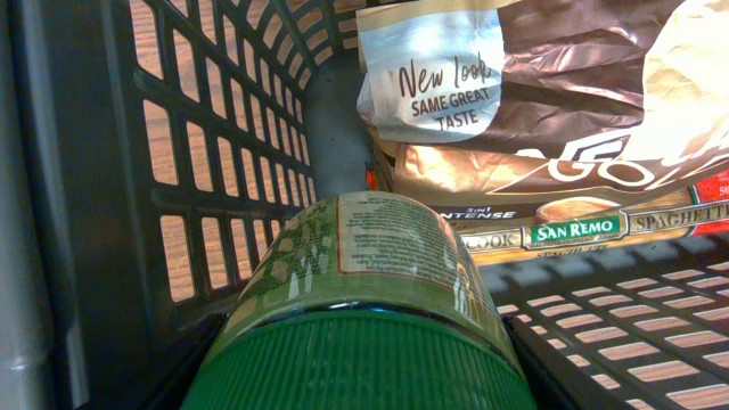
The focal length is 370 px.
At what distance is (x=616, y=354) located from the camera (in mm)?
189

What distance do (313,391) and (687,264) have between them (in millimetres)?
332

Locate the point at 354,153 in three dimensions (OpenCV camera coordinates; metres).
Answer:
(-0.009, -0.039, 0.278)

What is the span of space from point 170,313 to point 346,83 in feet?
0.735

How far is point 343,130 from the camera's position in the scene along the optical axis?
278mm

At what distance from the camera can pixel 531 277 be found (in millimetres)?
280

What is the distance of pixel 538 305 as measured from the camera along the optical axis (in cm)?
26.1

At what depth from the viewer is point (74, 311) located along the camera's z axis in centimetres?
6.7

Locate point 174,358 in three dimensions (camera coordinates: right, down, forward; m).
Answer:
(-0.042, 0.033, 0.081)

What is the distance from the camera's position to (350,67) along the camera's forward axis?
279 mm

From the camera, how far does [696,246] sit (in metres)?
0.280

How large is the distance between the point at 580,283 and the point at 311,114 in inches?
9.44

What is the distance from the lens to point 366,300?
0.069 metres

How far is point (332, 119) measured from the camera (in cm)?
27.8

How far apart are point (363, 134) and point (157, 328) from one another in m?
0.214

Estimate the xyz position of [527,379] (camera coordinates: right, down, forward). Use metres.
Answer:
(0.037, 0.040, 0.085)
